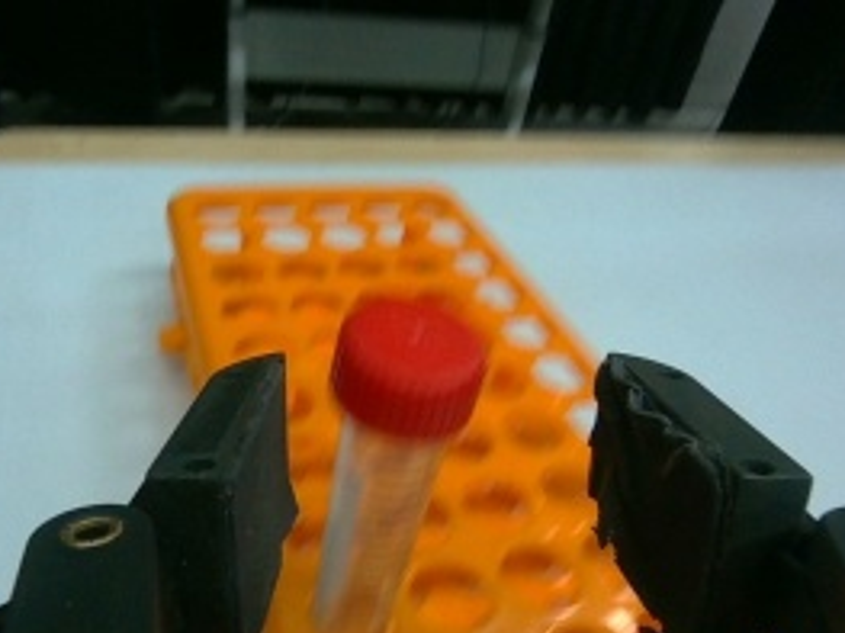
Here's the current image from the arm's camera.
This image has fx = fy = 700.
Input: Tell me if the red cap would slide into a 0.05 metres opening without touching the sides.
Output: yes
